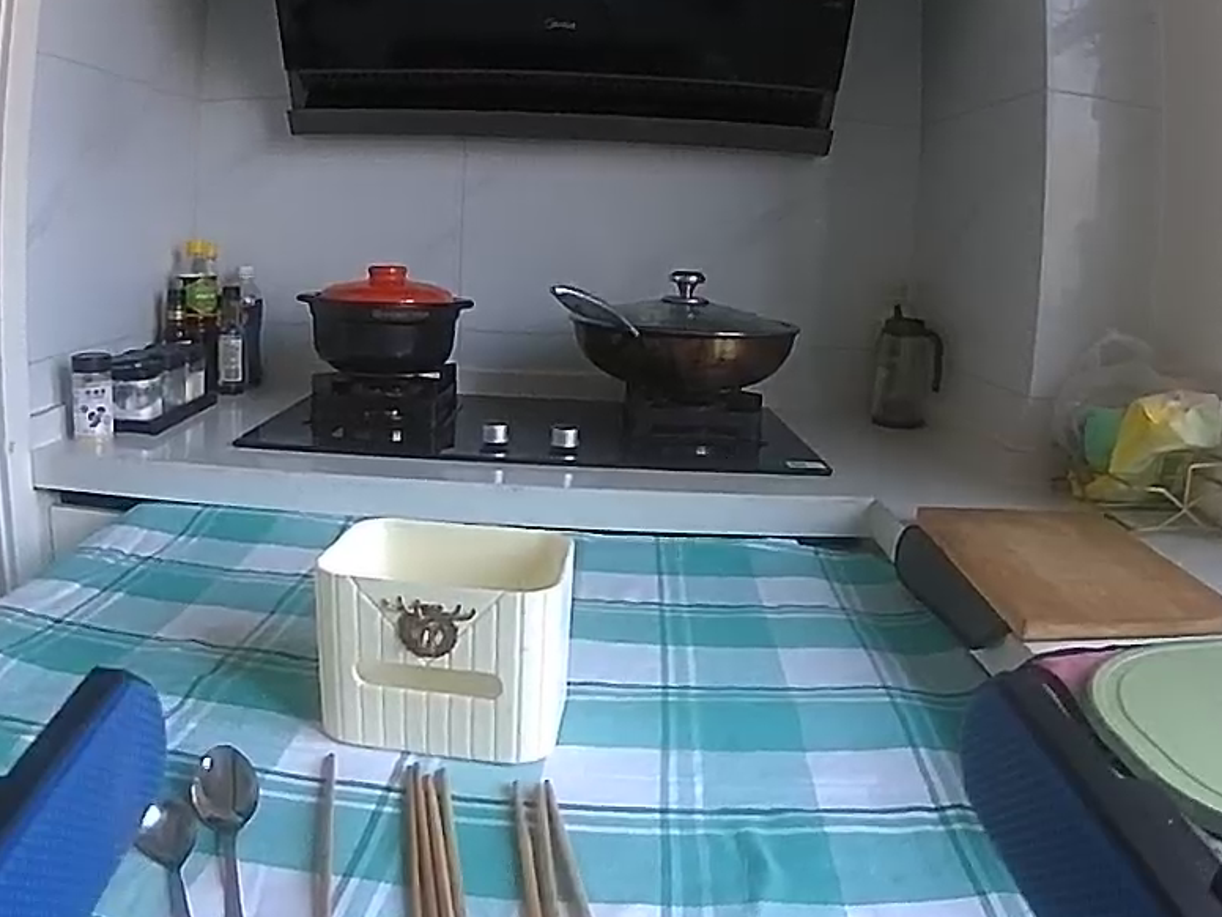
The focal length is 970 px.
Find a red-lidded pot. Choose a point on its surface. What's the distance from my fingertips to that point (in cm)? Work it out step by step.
Where the fingertips would meet: pixel (568, 652), depth ≈ 12.9 cm
Red-lidded pot: pixel (388, 325), depth ≈ 132.3 cm
Forward = object depth - fingertip depth = 132.3 - 12.9 = 119.4 cm
Right of the fingertips ≈ -23.8 cm
Down from the fingertips ≈ -11.9 cm
Distance = √(forward² + right² + down²) = √(119.4² + (-23.8)² + (-11.9)²) = 122.3 cm
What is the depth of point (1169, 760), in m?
0.452
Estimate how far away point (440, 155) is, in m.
1.619
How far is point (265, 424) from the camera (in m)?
1.324
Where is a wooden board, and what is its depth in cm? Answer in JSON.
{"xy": [1062, 574], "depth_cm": 75.4}
